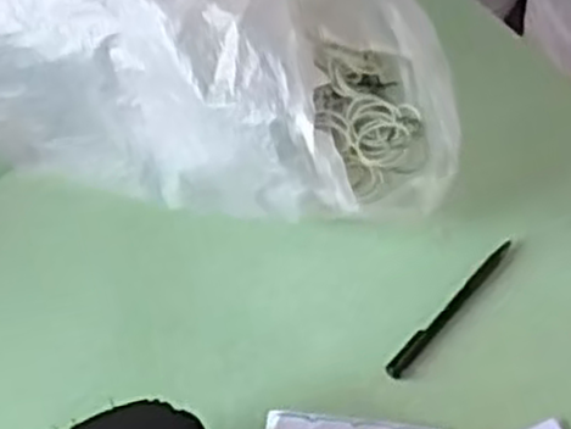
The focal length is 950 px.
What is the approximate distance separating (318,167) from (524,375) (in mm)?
218

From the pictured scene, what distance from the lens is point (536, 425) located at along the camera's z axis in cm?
63.9

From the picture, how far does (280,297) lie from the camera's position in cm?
70.4

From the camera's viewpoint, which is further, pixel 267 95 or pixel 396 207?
pixel 396 207

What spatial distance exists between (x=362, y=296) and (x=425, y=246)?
63mm

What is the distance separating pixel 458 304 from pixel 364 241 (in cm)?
8.6

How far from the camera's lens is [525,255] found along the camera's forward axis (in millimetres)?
708

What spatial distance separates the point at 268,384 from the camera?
661 millimetres

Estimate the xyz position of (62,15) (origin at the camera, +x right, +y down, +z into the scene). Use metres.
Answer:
(-0.152, -0.136, 0.654)

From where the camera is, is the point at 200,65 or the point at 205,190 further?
the point at 205,190

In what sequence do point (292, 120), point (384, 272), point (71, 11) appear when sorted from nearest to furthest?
point (292, 120) → point (71, 11) → point (384, 272)

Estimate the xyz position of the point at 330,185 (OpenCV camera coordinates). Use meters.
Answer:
(0.028, -0.018, 0.594)

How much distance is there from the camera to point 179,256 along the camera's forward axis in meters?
0.712

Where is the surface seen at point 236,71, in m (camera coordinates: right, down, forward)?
(-0.030, -0.088, 0.588)

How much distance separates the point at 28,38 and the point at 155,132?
0.361 feet

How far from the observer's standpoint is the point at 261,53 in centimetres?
58.3

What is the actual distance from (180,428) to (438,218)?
27.2cm

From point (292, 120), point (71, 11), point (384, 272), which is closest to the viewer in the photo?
point (292, 120)

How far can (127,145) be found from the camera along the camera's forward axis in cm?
69.0

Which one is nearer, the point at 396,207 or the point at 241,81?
the point at 241,81

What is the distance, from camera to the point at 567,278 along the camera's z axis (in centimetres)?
69.7

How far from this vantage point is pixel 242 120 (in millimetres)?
590
